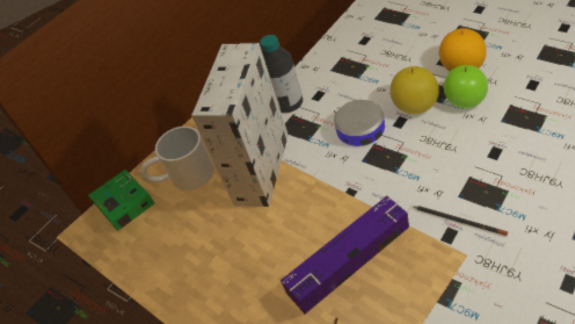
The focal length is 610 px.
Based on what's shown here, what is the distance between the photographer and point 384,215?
0.878 metres

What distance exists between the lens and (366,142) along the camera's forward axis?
3.332 ft

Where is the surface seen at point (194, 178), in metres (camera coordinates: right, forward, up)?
(-0.150, 1.026, -0.025)

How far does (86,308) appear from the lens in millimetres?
1811

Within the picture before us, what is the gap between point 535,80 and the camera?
40.80 inches

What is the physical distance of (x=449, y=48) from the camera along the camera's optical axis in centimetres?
104.1

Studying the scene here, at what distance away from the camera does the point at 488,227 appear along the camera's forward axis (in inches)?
34.04

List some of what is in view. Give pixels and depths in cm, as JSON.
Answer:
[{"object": "box", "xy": [344, 254], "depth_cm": 85.1}, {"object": "can", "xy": [359, 122], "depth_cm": 101.6}, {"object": "pen", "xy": [461, 220], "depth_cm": 88.3}]

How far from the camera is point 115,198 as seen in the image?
103.5cm

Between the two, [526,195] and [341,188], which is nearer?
[526,195]

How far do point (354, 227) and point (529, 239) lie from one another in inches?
9.73

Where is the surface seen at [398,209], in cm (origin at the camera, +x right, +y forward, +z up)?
(16.0, 87.8, -6.8)

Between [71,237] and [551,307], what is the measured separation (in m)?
0.735

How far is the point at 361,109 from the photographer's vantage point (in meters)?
1.034

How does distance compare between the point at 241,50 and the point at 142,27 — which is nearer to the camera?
the point at 241,50

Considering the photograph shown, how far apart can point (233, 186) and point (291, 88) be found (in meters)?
0.225

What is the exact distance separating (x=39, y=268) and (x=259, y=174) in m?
1.255

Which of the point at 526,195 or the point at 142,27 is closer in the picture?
the point at 526,195
